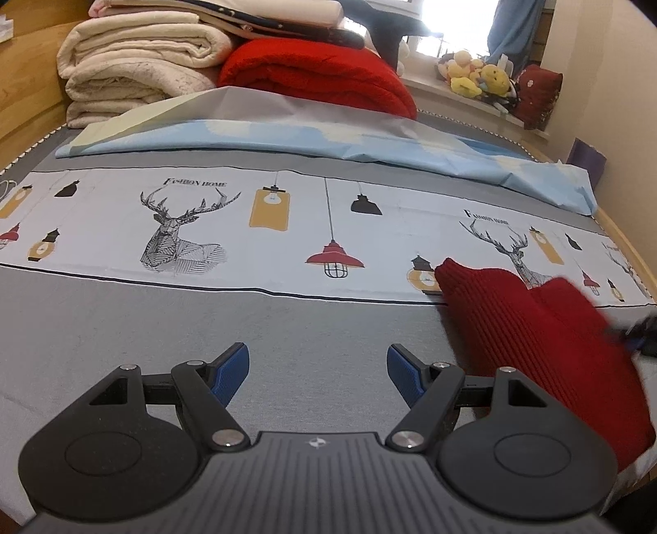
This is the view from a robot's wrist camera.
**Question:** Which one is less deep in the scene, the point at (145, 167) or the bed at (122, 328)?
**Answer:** The bed at (122, 328), it seems.

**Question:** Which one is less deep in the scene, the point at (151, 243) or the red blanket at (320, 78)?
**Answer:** The point at (151, 243), it seems.

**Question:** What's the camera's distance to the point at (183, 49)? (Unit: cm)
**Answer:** About 63.0 cm.

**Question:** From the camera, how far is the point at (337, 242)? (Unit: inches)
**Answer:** Depth: 18.0 in.

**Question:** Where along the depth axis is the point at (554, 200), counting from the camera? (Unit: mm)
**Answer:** 772 mm.

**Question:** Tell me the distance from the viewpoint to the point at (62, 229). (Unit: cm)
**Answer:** Its depth is about 38.8 cm.

